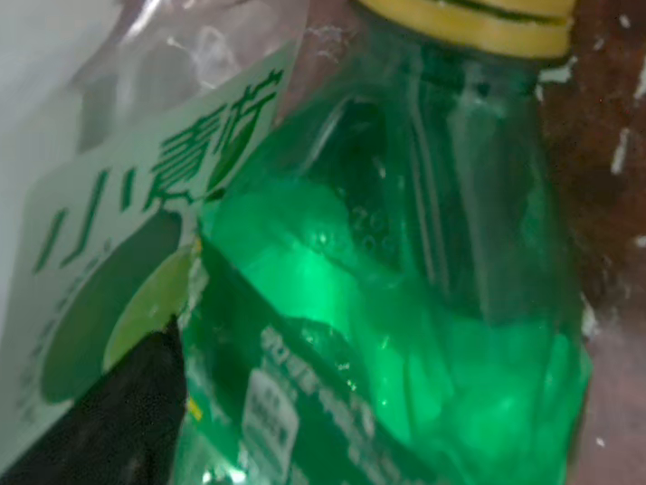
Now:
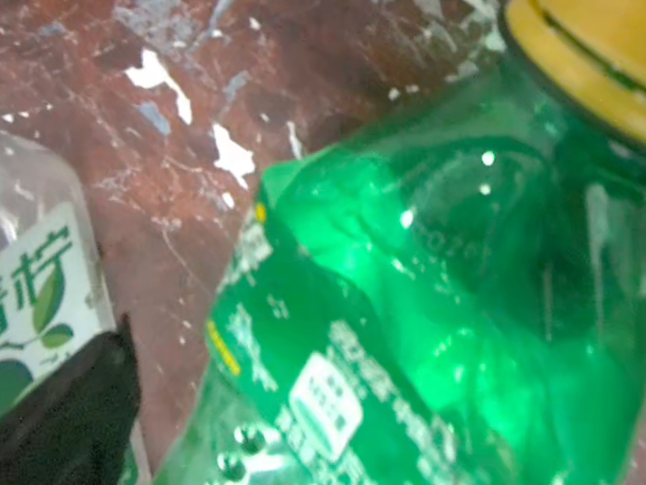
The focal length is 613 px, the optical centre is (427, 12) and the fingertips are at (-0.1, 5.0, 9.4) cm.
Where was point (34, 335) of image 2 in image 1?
[203, 193]
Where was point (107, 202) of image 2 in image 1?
[315, 56]
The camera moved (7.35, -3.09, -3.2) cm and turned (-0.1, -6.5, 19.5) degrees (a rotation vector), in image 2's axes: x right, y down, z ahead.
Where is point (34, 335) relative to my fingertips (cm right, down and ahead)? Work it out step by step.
In image 1: (203, 193)
Lens distortion: small
Without the rotation = (203, 193) rotated by (0.1, 6.5, -19.5) degrees = (348, 238)
Parallax in x = 348 - 34 = 314 px
Pixels from centre = 348 - 427 = -79 px
Depth = (focal length × move right - pixels from centre × move ahead) / parallax = (613 × 7.35 - (-79) × (-3.2)) / 314 = (4505.55 - 252.8) / 314 = 4252.75 / 314 = 13.5 cm
Right of the camera ≈ -8.6 cm
Down from the camera ≈ 6.7 cm
From the fingertips = (right, down, depth) - fingertips = (-8.6, 6.7, 13.5) - (-0.1, 5.0, 9.4) = (-8.5, 1.7, 4.1) cm
Between the fingers? no
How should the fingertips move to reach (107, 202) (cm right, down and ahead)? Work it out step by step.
In image 1: (315, 56)
Lens distortion: small
Without the rotation = (315, 56) rotated by (0.1, 6.5, -19.5) degrees = (405, 77)
Parallax in x = 405 - 107 = 298 px
Pixels from centre = 405 - 427 = -22 px
Depth = (focal length × move right - pixels from centre × move ahead) / parallax = (613 × 7.35 - (-22) × (-3.2)) / 298 = (4505.55 - 70.4) / 298 = 4435.15 / 298 = 14.9 cm
Right of the camera ≈ -7.8 cm
Down from the camera ≈ 4.3 cm
From the fingertips = (right, down, depth) - fingertips = (-7.8, 4.3, 14.9) - (-0.1, 5.0, 9.4) = (-7.7, -0.7, 5.5) cm
Between the fingers? no
